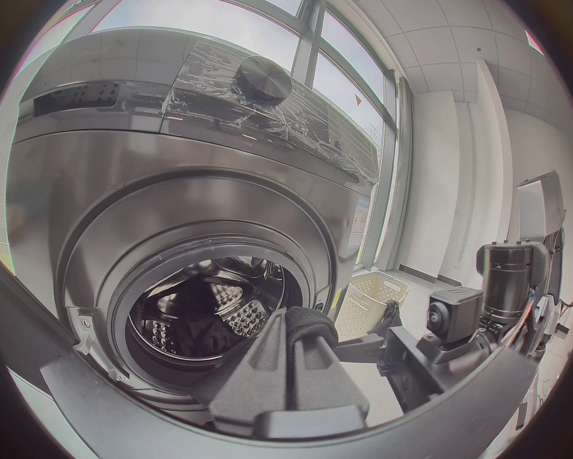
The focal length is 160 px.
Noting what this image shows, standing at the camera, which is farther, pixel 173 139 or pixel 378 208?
pixel 378 208

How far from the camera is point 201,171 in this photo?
126 millimetres

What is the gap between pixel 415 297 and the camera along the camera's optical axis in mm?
1267

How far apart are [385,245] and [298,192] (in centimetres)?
212.2

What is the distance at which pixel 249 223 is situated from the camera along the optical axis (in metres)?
0.176

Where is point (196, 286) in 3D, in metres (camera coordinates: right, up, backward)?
(-0.296, -0.187, -0.452)

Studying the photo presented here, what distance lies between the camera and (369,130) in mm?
1384

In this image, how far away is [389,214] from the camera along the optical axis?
1776 mm

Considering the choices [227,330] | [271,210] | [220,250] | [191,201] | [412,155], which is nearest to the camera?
[191,201]

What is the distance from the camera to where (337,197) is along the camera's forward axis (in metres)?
0.245

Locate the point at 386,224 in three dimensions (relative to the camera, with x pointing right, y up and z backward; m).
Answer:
(1.314, 0.058, -1.806)

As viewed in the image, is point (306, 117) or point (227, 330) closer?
point (306, 117)

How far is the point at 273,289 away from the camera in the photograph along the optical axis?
0.514 meters

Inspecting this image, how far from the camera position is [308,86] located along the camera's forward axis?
171 mm

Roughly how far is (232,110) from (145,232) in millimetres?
137

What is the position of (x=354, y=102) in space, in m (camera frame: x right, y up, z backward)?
(0.667, 1.233, -1.167)

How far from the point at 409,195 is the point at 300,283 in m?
2.404

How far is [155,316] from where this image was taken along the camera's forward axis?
35.9 centimetres

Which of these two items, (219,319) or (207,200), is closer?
(207,200)

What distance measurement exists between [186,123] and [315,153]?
0.151 metres

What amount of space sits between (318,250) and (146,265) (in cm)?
23.9

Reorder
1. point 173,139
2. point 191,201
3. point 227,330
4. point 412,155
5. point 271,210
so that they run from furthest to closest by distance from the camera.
1. point 412,155
2. point 227,330
3. point 271,210
4. point 191,201
5. point 173,139

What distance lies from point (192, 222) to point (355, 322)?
791mm
